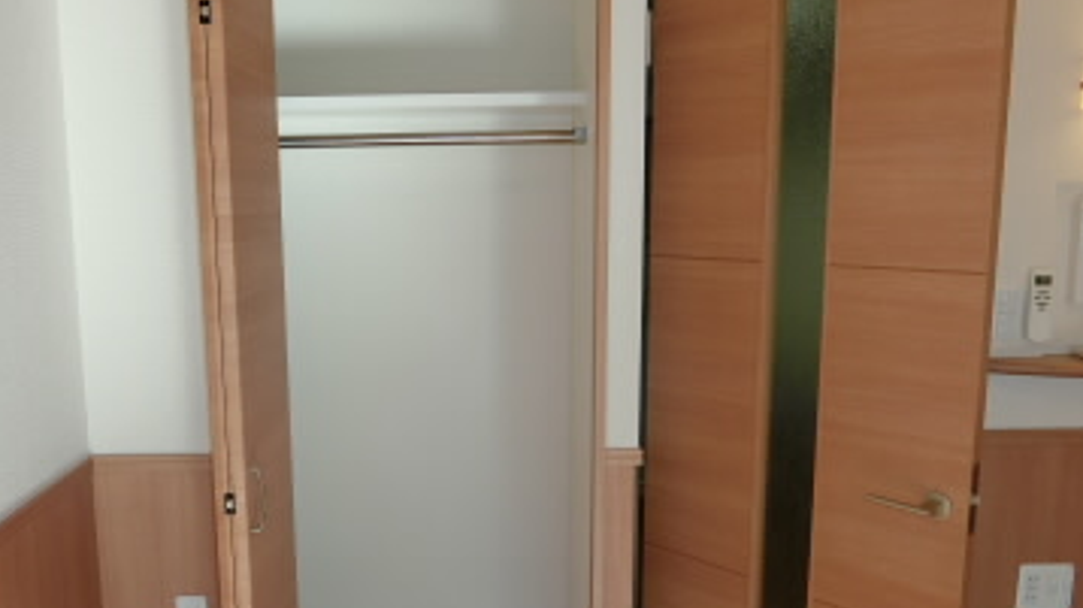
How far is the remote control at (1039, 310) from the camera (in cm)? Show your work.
Edge pixels: (1041, 268), (1036, 343)
Actual span parallel to the image plane ≈ 16.3 cm
Apparent span = √((1041 - 1036)² + (343 - 268)²) = 75 px
Focal length ≈ 980 px
Distance from the camera = focal length · actual span / apparent span = 980 · 16.3 / 75 = 213.0 cm
